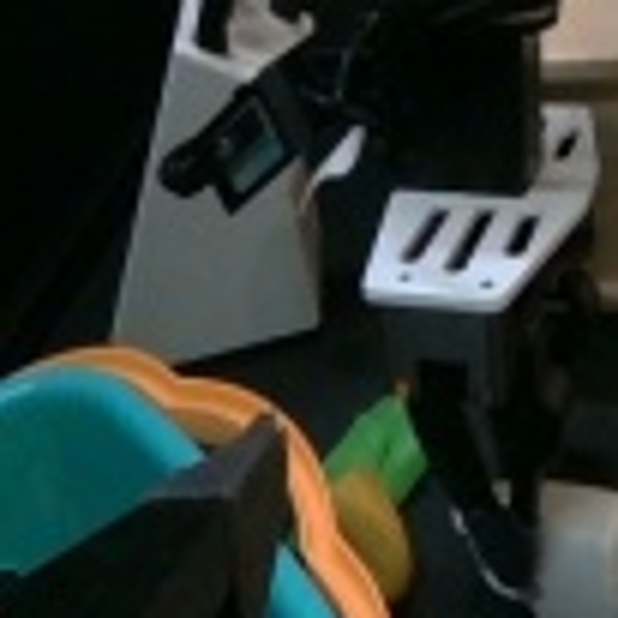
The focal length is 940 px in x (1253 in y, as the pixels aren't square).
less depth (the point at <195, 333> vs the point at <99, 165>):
The point at <195, 333>.
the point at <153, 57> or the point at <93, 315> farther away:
The point at <153, 57>.
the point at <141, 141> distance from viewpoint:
666 mm.
